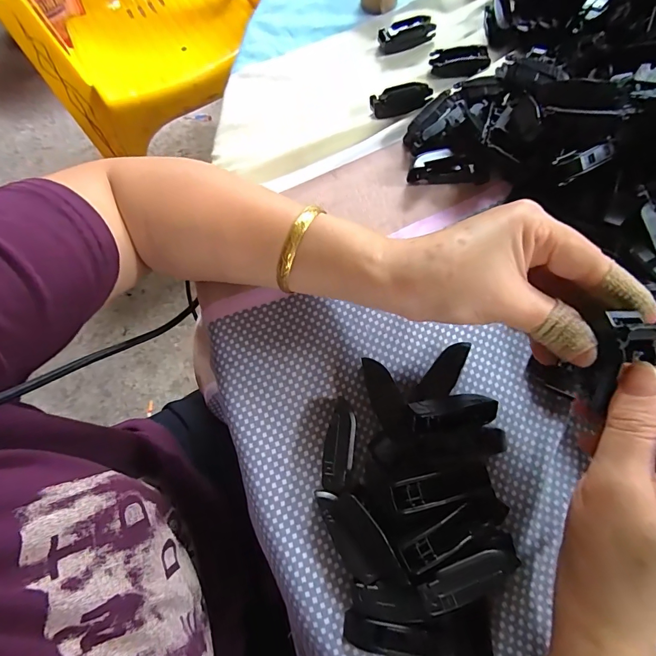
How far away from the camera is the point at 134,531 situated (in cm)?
24.3

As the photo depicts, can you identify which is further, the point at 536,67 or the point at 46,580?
the point at 536,67

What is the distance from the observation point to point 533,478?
247 mm

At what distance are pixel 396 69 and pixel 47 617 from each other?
1.426 feet

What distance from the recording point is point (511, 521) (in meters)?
0.24

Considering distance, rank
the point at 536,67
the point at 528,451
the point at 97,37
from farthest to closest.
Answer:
the point at 97,37 → the point at 536,67 → the point at 528,451

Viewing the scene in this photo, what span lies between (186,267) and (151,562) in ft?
0.62

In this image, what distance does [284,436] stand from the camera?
258 mm

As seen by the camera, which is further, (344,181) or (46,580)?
(344,181)

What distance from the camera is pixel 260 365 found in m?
0.27

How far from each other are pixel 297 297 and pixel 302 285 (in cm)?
3.7

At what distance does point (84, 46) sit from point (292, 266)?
47.48 inches

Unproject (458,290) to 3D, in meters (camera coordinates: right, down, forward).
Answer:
(0.062, -0.018, 0.190)

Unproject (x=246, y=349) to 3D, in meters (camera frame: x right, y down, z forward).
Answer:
(-0.055, 0.015, 0.274)

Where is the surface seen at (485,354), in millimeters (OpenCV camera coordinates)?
(106, 18, 271)

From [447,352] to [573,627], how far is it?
0.14 metres

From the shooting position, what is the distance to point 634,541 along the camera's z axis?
0.16 metres

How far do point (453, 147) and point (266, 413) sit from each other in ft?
0.77

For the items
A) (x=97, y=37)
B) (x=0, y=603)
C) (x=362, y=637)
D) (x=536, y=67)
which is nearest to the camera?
(x=0, y=603)

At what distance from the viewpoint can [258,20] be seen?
1.225ft

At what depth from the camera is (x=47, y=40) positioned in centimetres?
76.1

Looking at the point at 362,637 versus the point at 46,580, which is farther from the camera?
the point at 362,637

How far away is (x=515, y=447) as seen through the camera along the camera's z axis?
0.26 m
